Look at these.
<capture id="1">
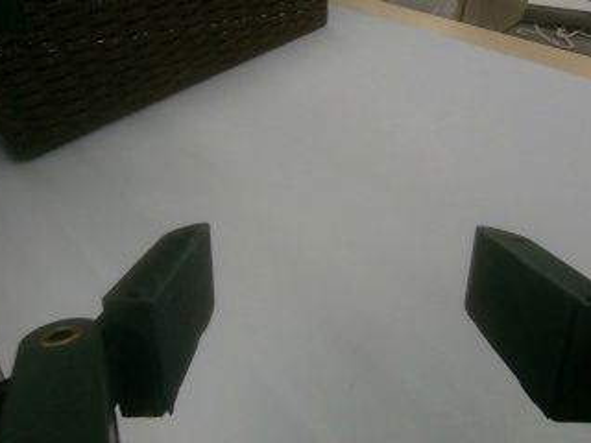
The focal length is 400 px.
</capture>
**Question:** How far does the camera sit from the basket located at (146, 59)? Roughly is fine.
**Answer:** ~37 cm

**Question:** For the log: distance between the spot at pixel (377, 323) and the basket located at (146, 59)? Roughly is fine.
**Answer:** ~31 cm

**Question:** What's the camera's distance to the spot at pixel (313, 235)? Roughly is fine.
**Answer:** ~26 cm

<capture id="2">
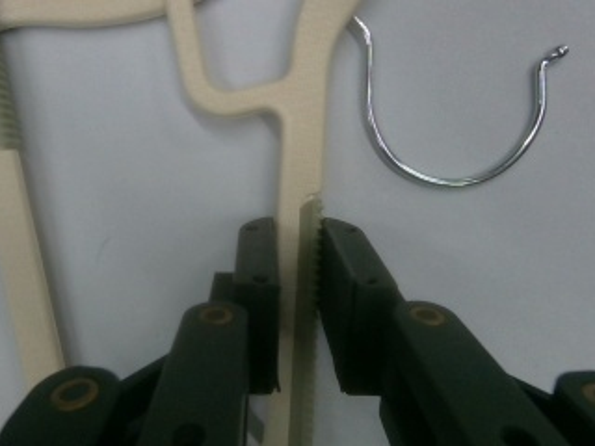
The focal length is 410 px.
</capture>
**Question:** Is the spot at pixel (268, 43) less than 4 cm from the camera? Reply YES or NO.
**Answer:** NO

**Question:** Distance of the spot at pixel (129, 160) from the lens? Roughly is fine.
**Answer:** ~10 cm

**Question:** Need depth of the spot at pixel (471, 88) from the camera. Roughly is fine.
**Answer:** ~11 cm

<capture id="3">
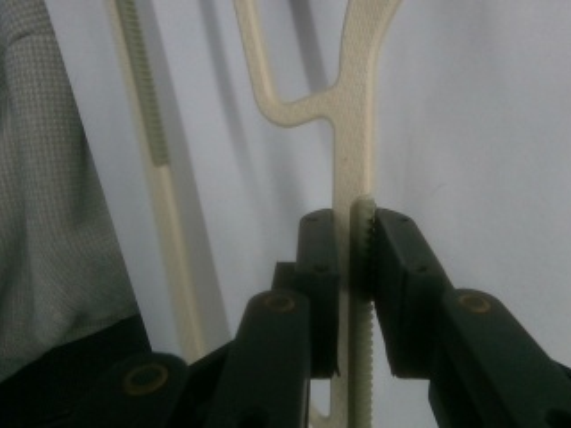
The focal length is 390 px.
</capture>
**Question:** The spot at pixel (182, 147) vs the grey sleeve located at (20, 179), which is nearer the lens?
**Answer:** The spot at pixel (182, 147)

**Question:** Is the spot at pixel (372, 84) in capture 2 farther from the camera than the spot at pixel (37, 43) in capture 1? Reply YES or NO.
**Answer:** NO

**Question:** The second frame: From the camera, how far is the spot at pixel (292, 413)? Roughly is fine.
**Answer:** ~9 cm

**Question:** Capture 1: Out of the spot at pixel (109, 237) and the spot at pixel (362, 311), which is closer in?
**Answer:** The spot at pixel (362, 311)

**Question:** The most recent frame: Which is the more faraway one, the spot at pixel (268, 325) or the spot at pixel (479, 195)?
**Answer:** The spot at pixel (479, 195)

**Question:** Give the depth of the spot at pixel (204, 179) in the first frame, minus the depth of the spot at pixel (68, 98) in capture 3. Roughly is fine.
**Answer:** 11 cm

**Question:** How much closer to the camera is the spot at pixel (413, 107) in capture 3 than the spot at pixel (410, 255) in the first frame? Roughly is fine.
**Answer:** 9 cm

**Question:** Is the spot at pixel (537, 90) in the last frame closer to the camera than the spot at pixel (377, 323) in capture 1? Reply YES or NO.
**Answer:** YES

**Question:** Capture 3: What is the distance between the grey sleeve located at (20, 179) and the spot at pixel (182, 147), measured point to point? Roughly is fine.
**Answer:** ~12 cm

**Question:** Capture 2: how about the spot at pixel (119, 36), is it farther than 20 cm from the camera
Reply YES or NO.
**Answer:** NO

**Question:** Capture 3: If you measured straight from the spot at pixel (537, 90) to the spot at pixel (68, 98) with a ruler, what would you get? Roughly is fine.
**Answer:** ~21 cm

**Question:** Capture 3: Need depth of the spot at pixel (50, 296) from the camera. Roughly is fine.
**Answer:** ~22 cm

